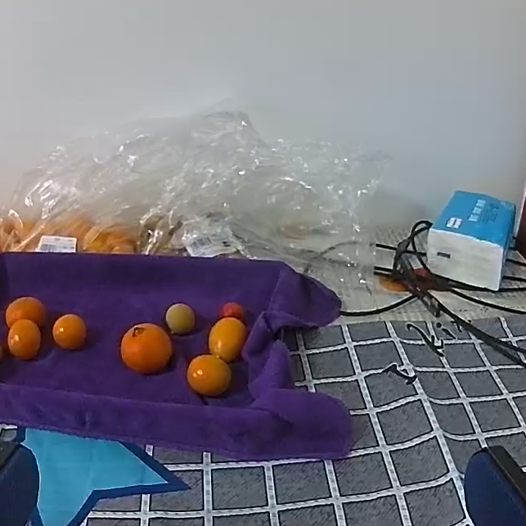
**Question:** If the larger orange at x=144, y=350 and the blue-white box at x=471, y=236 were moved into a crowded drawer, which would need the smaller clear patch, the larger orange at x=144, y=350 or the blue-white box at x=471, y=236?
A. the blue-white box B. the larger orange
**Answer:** B

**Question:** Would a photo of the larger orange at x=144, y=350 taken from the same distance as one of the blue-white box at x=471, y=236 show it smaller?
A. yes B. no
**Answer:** A

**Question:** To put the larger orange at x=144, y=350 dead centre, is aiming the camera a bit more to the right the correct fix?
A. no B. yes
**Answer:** A

